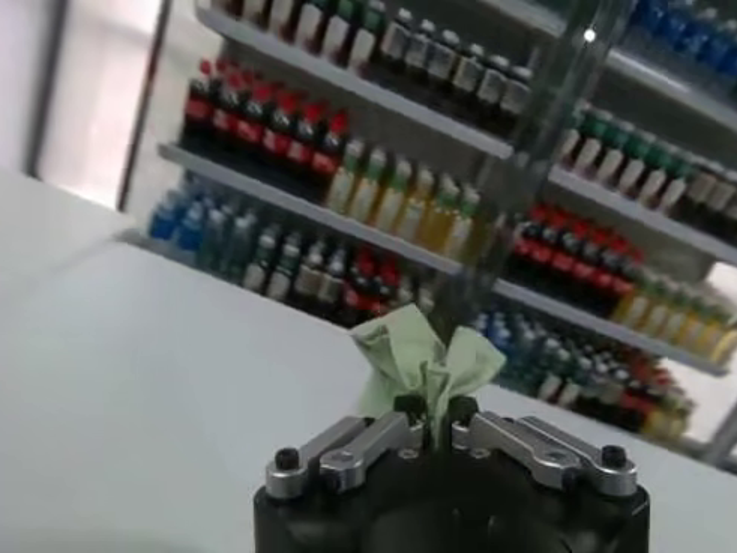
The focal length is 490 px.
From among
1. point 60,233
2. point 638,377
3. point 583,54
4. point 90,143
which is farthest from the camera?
point 90,143

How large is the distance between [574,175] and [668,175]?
0.985 feet

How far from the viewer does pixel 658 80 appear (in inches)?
50.45

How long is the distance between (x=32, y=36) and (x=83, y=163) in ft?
1.358

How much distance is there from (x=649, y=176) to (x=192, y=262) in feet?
4.313

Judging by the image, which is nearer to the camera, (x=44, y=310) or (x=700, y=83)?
(x=44, y=310)

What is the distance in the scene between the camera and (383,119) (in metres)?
1.534

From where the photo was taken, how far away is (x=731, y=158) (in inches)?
62.28

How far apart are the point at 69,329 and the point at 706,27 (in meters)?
1.593

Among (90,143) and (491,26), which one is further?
(90,143)

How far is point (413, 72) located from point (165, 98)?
2.647 ft

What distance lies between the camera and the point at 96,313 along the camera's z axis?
481mm

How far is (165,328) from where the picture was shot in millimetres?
503

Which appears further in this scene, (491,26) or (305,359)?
(491,26)

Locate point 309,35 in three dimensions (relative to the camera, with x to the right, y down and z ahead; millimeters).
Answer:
(-142, -592, 1229)

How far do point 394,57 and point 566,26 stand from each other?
460mm

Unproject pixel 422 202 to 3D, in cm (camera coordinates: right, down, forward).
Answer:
(15.2, -20.6, 136.6)

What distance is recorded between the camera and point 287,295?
56.92 inches

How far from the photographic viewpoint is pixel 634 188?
4.529 feet

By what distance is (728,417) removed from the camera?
1.379 m

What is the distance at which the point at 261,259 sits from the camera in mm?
1405

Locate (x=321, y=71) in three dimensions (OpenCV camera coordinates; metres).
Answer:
(-0.113, -0.504, 1.229)

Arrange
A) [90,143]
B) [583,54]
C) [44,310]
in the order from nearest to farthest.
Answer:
1. [44,310]
2. [583,54]
3. [90,143]
